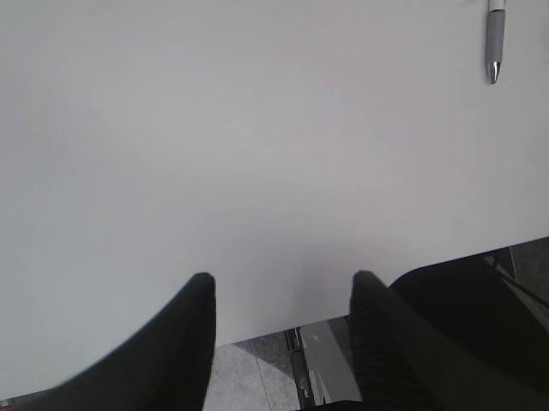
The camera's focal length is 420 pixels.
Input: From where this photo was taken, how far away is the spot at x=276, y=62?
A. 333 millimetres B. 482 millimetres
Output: A
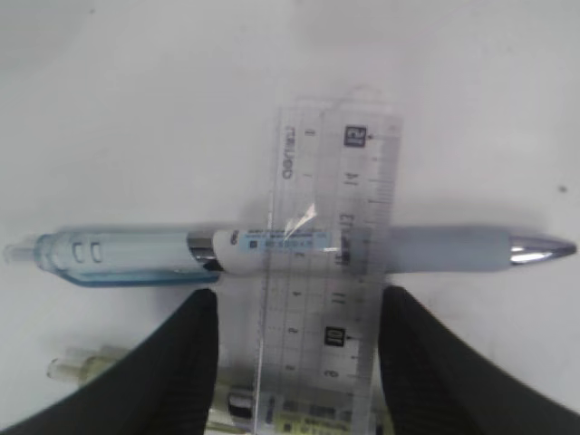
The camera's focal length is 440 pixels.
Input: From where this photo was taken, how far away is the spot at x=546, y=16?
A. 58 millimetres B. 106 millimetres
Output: B
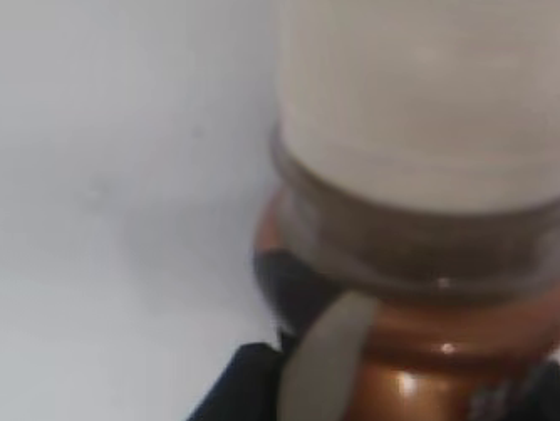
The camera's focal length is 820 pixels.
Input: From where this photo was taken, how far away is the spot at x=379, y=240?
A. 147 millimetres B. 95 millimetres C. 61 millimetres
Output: B
